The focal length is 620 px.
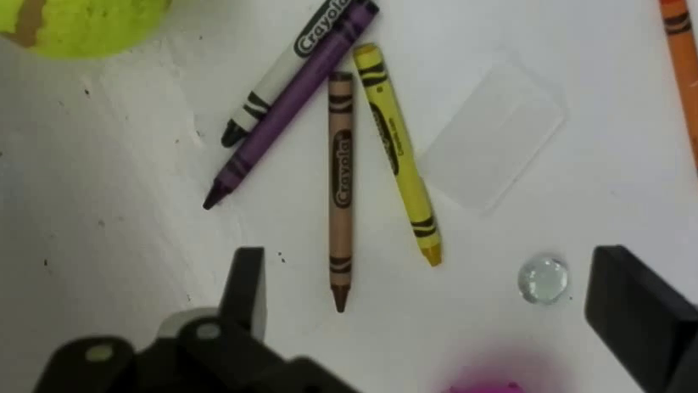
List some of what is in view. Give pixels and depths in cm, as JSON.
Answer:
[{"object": "yellow crayon", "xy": [400, 154], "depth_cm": 21.9}, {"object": "white-wrapped crayon", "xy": [309, 41], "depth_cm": 20.3}, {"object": "purple crayon", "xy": [291, 105], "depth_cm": 20.9}, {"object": "orange crayon", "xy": [693, 85], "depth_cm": 22.8}, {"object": "brown crayon", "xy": [342, 191], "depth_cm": 21.9}]

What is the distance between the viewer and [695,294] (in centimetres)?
26.0

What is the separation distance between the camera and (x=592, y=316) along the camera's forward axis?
165 mm

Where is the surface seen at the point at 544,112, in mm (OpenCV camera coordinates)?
(70, -30, 228)

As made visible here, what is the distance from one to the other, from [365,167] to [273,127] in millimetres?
37

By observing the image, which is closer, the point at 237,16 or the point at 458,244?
the point at 237,16

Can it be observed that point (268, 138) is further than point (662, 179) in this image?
No

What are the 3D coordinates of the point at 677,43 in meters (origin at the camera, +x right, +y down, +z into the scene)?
(0.114, -0.053, 0.224)

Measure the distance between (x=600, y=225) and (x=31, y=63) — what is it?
213 millimetres

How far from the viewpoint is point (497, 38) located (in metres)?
0.22

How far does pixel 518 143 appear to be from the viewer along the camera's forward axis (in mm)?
230

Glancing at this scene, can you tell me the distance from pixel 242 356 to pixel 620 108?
18.1 centimetres

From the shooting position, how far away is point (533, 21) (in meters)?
0.22

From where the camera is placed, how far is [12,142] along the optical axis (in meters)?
0.21

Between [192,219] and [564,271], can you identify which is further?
[564,271]

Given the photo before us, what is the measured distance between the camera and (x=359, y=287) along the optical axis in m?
0.24

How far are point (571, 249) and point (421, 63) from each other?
94mm

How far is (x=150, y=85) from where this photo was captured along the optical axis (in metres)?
0.21
